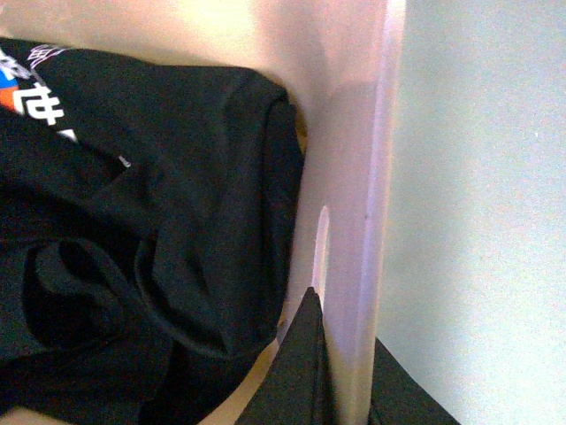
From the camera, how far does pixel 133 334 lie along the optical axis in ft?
0.729

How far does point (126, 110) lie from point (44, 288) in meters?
0.124

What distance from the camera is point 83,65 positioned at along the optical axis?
0.212m

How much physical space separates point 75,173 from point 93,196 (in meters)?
0.020

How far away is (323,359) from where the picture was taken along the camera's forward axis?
78 mm

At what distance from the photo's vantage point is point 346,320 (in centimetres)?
7.2

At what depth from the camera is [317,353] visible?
7.2 centimetres

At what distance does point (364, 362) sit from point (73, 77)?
0.768ft

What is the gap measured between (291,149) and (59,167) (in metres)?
0.151

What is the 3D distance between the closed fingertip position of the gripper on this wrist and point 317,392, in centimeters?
3.8

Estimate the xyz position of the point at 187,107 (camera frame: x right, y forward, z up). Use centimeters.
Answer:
(-5.7, 20.7, 6.4)

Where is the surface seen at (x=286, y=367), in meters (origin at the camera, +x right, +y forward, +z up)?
(0.001, 0.068, -0.029)

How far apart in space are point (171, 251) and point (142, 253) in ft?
0.078

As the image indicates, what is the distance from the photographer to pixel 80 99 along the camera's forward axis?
218mm

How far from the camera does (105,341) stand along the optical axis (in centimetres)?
22.3

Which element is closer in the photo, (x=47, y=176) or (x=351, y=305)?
(x=351, y=305)

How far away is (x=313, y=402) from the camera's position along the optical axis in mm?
62

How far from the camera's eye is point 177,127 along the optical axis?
0.679 feet

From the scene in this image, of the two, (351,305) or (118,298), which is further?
(118,298)

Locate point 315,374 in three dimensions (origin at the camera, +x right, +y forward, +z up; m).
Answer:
(0.006, 0.067, -0.030)

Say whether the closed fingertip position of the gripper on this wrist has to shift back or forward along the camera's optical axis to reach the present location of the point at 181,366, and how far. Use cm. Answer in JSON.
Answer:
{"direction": "forward", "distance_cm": 11.5}

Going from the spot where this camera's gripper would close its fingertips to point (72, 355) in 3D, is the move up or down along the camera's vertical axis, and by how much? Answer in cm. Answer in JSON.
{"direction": "down", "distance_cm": 6.5}

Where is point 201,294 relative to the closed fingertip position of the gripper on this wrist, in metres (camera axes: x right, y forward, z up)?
(-0.054, 0.096, -0.021)

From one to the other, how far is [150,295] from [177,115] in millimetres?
107

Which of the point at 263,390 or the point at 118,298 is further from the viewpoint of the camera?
the point at 118,298
